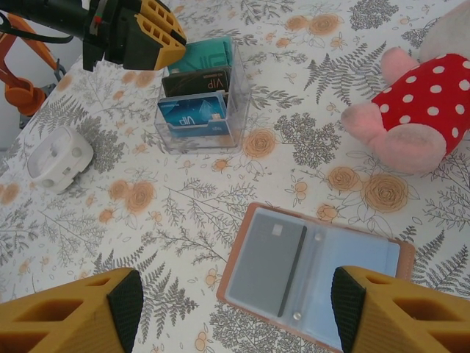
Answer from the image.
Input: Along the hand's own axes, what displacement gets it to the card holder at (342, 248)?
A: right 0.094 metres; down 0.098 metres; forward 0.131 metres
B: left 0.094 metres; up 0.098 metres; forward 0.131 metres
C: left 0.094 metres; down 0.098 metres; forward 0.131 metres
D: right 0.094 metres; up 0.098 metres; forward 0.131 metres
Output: A
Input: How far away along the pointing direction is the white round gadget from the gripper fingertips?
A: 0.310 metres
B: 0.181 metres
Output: A
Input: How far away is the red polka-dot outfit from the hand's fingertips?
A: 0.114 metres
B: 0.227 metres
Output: B
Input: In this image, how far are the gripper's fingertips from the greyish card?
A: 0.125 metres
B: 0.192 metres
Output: B
